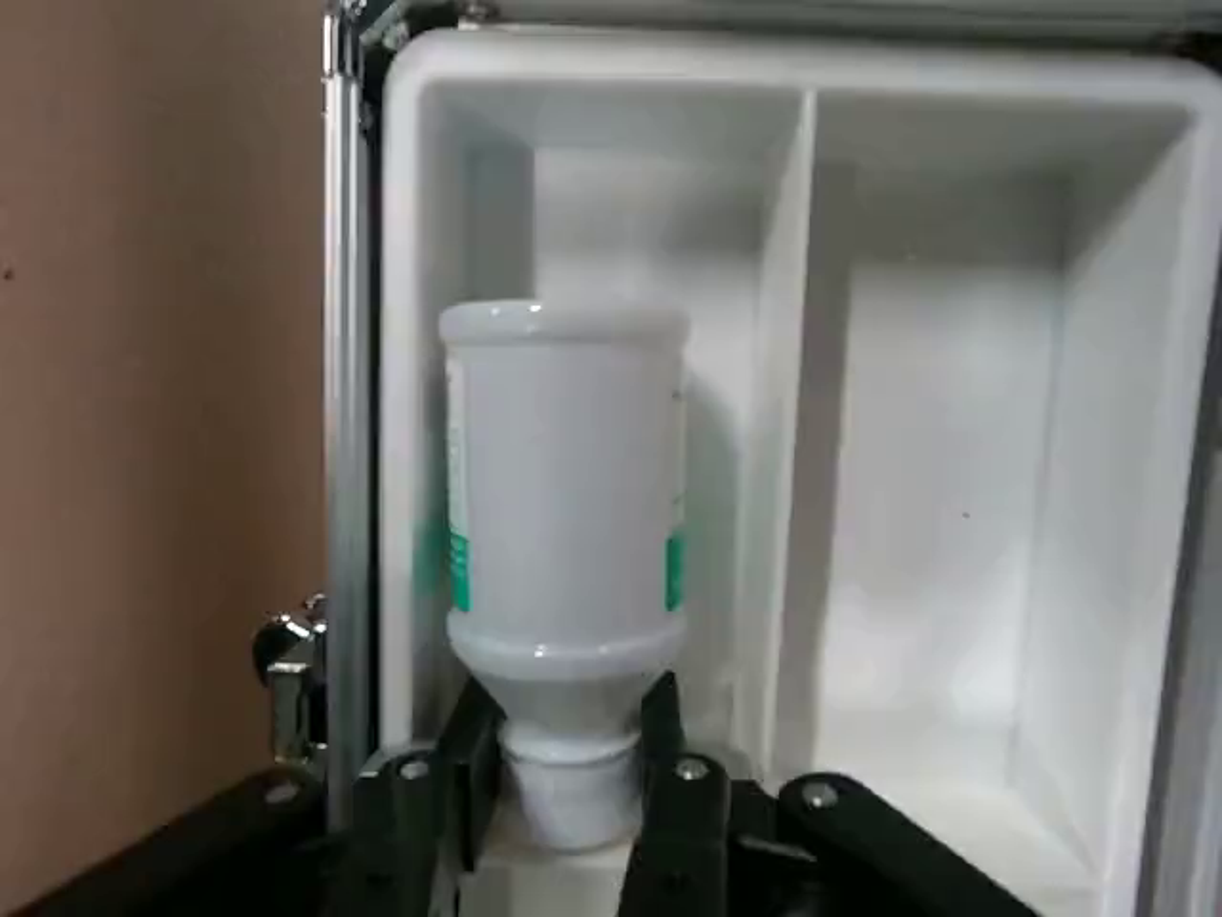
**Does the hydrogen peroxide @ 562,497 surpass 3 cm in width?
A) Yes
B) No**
A

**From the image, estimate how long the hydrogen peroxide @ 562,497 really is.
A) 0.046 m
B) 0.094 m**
B

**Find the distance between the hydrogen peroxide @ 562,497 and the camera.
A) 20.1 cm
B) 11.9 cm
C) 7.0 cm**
B

